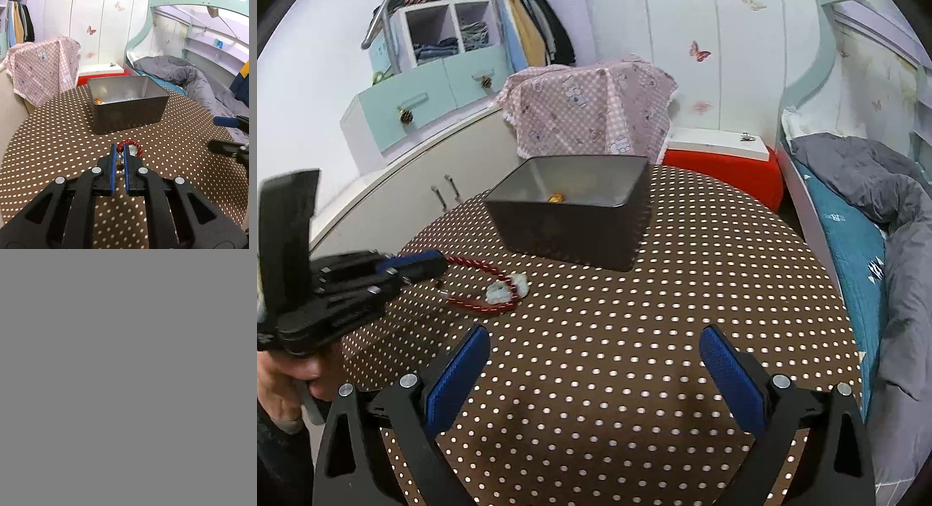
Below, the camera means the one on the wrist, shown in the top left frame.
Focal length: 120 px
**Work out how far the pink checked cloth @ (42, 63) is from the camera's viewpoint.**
618 millimeters

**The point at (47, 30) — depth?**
842 millimeters

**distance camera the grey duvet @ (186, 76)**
991 millimeters

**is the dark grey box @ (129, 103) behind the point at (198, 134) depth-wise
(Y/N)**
N

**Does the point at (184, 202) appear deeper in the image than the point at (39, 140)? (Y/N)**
N

